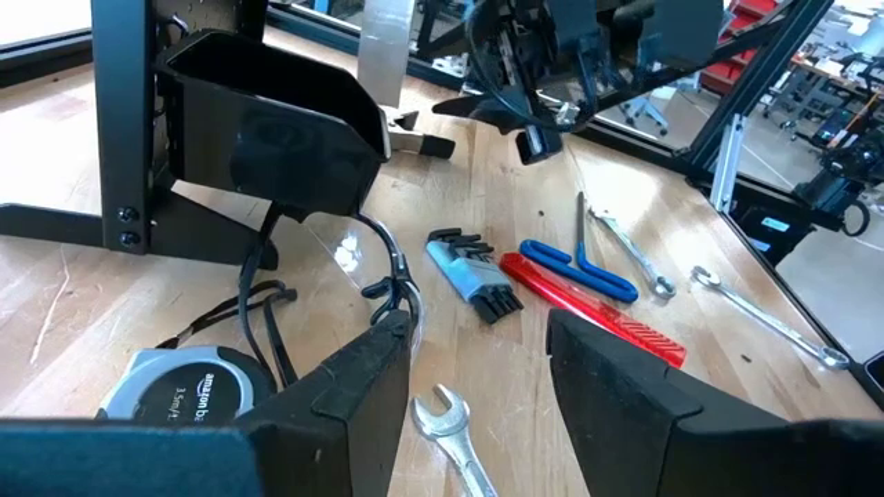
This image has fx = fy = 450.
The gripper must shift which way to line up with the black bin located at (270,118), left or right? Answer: left
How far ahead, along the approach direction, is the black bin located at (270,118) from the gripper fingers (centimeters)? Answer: 11.6
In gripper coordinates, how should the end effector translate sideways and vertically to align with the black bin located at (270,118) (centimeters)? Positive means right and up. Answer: (-9.0, 4.4)
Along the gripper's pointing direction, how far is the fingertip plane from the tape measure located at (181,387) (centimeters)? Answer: 3.9
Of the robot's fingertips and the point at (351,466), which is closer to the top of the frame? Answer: the robot's fingertips
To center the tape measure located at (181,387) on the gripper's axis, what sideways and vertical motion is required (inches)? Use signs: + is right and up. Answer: (-4.2, -1.8)
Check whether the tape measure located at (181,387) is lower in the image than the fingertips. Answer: yes
